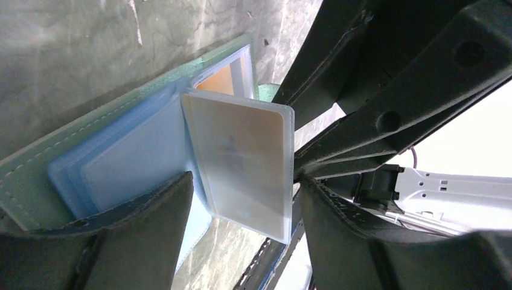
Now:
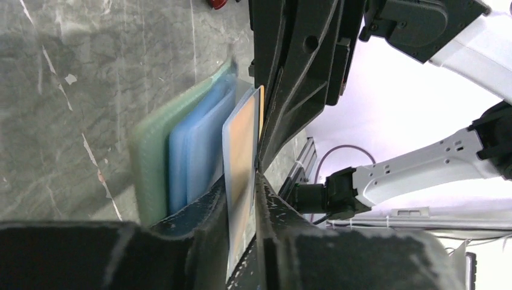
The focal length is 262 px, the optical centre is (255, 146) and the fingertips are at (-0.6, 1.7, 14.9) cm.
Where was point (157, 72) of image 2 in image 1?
[248, 3]
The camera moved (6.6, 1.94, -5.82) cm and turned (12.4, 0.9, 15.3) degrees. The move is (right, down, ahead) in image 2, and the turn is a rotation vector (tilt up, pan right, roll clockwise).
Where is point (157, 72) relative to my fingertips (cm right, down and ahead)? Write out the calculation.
Match in image 1: (248, 3)
Lens distortion: small
Without the rotation = (248, 3) rotated by (-12.4, -0.9, -15.3) degrees = (217, 76)
Shift in x = 217 - 157 = 60 px
Pixels from centre = 217 - 255 = -38 px
Depth = (focal length * move right - pixels from centre * move ahead) / shift = (262 * 6.6 - (-38) * (-5.82)) / 60 = (1729.2 - 221.16) / 60 = 1508.04 / 60 = 25.1 cm
Right of the camera = (x - centre x) * depth / focal length = (157 - 255) * 25.1 / 262 = -9.4 cm
Down from the camera = (y - centre y) * depth / focal length = (72 - 146) * 25.1 / 262 = -7.1 cm
Offset = (right, down, depth) - fingertips = (-9.4, -7.1, 25.1) - (-0.6, 1.7, 14.9) = (-8.8, -8.8, 10.2) cm
Between the fingers? no
